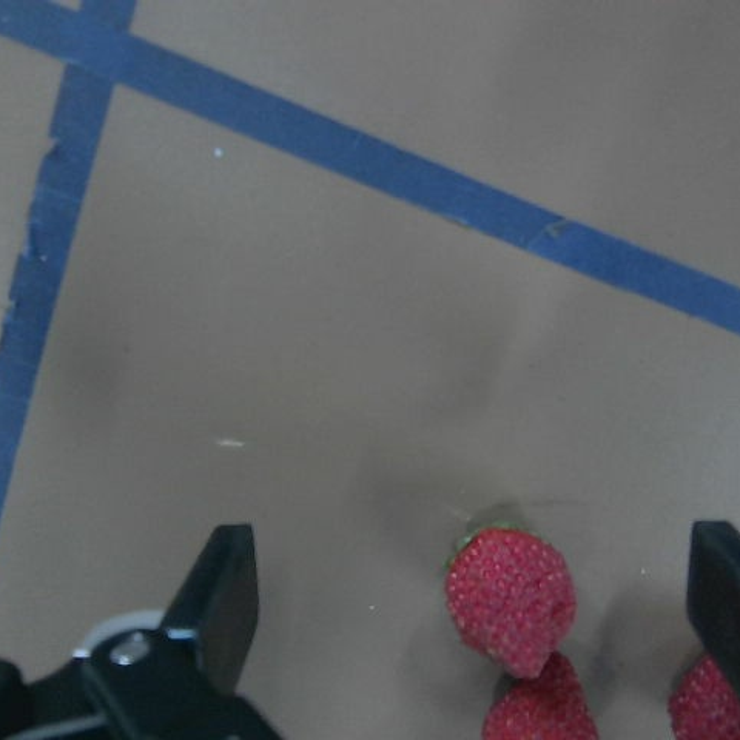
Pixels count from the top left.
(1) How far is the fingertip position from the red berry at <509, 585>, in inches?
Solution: Distance is 0.6 inches.
